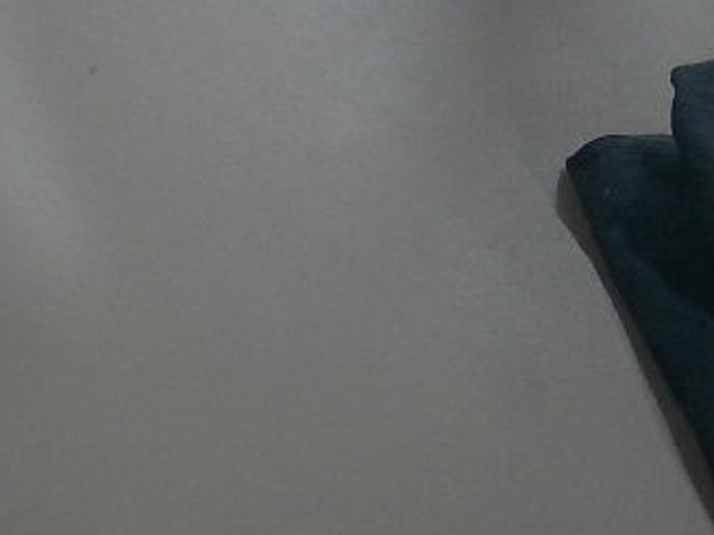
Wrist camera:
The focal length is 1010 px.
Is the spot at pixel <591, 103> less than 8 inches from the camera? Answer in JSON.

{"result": false}

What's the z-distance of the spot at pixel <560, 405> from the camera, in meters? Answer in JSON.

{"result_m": 0.371}

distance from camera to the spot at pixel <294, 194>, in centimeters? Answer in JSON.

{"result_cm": 40.5}

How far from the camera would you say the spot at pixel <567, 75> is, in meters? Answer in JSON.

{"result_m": 0.447}

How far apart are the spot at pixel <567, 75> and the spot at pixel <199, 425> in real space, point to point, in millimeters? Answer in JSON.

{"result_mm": 221}

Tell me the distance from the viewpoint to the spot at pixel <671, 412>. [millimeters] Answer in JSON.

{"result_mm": 375}

